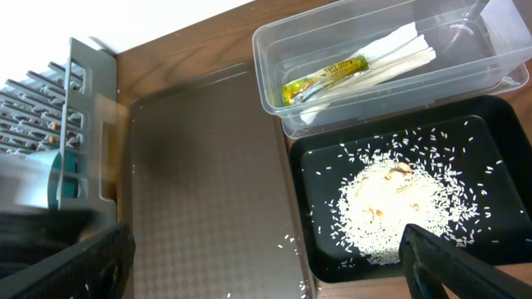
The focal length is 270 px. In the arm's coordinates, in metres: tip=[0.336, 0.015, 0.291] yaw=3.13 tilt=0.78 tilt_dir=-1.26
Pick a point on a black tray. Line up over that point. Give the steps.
Black tray: at (499, 144)
Spot straight below the gripper: (328, 236)
Offset right in the image ≈ 0.219 m
Offset up in the image ≈ 0.113 m
Image right, in the arm's axes = (cos(yaw), sin(yaw)) = (cos(3.13), sin(3.13)) = (-1.000, 0.012)
Image up, in the arm's axes = (-sin(yaw), cos(yaw)) = (-0.012, -1.000)
Move = offset right × image right + offset up × image up = 0.219 × (-1.000, 0.012) + 0.113 × (-0.012, -1.000) = (-0.220, -0.110) m
New position = tip + move = (0.336, 0.015) + (-0.220, -0.110) = (0.116, -0.095) m
Length of the move = √((-0.220)² + (-0.110)²) = 0.246 m
Already lined up (within 0.02 m)? 0.246 ≥ 0.02, so no
